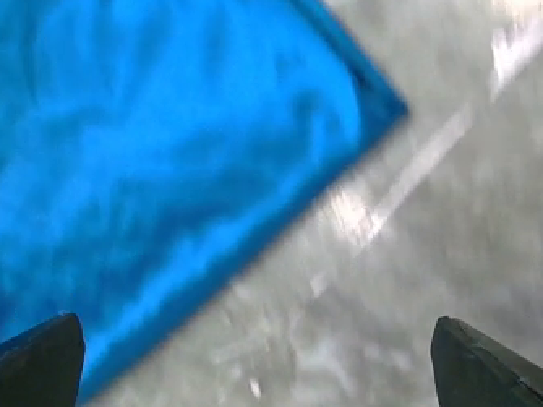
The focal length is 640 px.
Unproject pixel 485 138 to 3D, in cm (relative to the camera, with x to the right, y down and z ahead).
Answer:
(6.9, -2.1, 20.8)

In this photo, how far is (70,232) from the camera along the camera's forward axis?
0.292 metres

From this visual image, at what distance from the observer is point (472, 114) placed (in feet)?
0.686

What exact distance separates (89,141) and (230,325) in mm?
100

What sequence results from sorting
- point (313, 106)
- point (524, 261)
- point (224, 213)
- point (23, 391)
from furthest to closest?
point (224, 213)
point (313, 106)
point (524, 261)
point (23, 391)

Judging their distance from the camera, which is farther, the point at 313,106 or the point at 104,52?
the point at 104,52

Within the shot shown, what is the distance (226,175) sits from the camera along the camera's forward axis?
0.252 meters

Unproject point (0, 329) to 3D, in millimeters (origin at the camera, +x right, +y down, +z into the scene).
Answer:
(-138, 64, 320)

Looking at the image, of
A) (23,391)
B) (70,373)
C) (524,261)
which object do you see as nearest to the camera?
(23,391)

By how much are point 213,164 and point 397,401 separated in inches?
4.56

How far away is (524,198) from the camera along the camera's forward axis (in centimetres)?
20.6

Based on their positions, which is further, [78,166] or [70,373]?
[78,166]

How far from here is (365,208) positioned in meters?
0.230

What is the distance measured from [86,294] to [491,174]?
0.607ft

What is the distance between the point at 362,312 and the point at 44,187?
0.158 m

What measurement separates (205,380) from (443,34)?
0.557 feet

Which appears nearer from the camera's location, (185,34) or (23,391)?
(23,391)

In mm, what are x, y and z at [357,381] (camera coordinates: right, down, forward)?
(33, 69, 242)

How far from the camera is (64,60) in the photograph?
0.279 meters

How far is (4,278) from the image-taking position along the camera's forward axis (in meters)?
0.313

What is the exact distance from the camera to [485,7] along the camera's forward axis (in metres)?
0.203

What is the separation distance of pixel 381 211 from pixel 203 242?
7.6 centimetres

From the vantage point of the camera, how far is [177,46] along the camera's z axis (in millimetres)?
253
